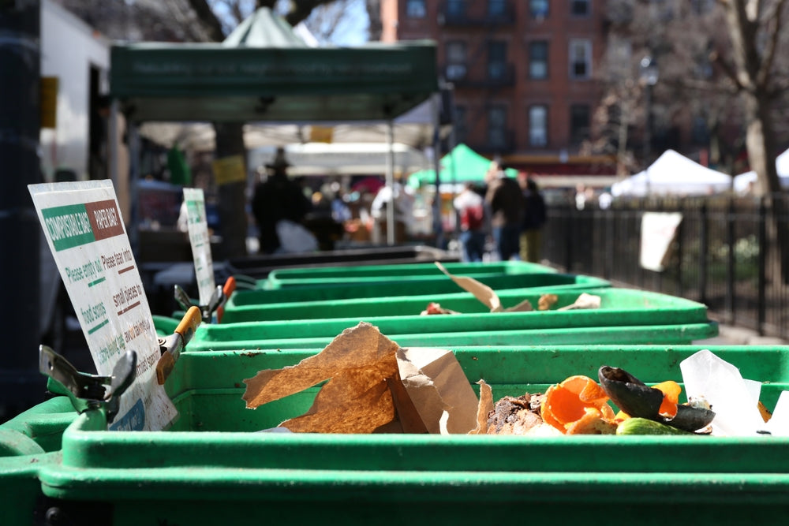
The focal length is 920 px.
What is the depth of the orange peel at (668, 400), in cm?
189.2
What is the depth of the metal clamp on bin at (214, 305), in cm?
309.5
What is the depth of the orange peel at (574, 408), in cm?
198.8
